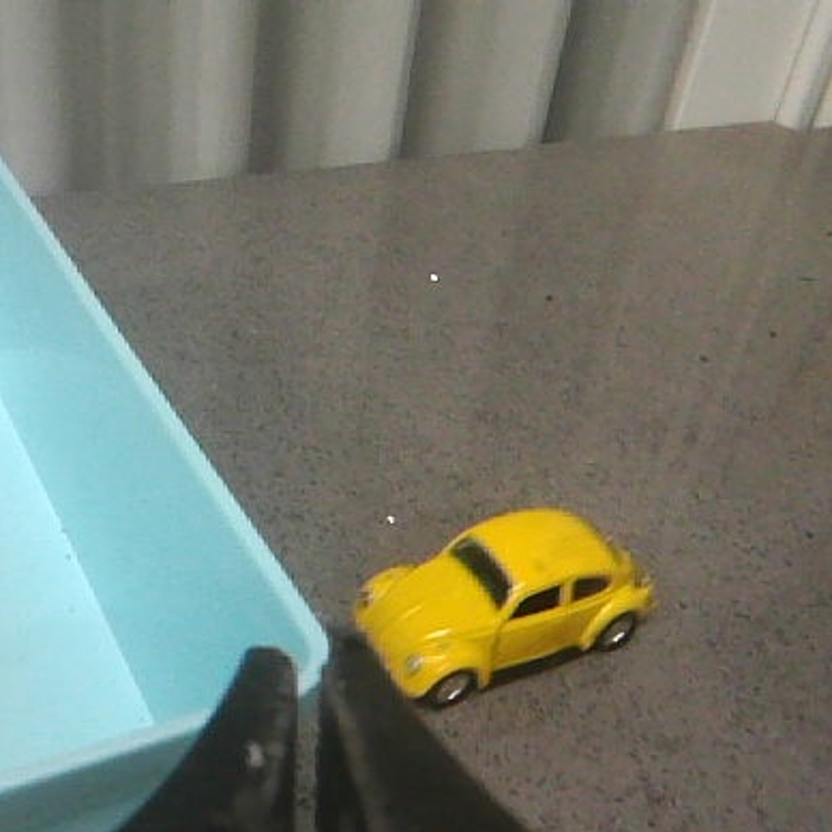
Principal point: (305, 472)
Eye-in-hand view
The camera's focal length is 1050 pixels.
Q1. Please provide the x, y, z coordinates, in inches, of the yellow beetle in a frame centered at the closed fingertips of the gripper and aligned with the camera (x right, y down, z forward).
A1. (2.8, 0.1, 8.6)

